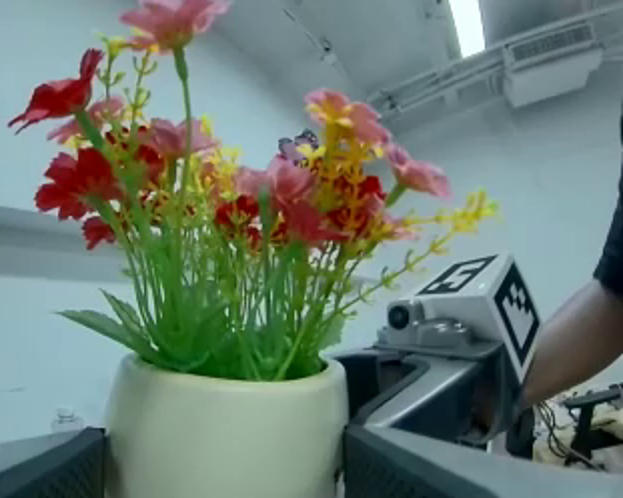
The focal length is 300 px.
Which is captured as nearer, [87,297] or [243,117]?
[87,297]

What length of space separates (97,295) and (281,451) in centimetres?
105.7

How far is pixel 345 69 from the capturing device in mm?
2701

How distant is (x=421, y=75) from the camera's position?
8.430ft

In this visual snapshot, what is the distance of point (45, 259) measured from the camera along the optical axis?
72.0 centimetres

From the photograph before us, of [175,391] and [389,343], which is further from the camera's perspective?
[389,343]

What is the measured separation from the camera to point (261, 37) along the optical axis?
2009 millimetres

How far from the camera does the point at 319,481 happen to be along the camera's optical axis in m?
0.073

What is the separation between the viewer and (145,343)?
0.076 metres

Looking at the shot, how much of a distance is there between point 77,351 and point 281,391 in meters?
1.009

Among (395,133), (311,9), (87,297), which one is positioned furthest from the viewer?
(395,133)

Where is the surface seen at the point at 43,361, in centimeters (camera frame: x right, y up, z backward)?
(-77.2, -32.1, -62.5)

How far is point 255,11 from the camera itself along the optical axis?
1.799 metres

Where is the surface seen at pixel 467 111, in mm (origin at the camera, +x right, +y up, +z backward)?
(1755, 1516, -3234)

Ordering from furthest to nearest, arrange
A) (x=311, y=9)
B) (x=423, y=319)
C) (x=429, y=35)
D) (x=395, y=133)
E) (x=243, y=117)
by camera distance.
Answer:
(x=395, y=133) → (x=429, y=35) → (x=311, y=9) → (x=243, y=117) → (x=423, y=319)

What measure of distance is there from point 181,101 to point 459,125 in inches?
121.24

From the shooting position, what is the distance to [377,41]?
2468 millimetres

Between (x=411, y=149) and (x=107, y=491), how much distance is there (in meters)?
3.875

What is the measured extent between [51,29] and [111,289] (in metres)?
1.055

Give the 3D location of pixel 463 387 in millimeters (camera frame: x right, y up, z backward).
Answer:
(78, -65, -140)

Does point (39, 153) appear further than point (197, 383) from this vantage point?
Yes

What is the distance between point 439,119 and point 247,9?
2454 mm

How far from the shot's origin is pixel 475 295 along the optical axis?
17.5 cm
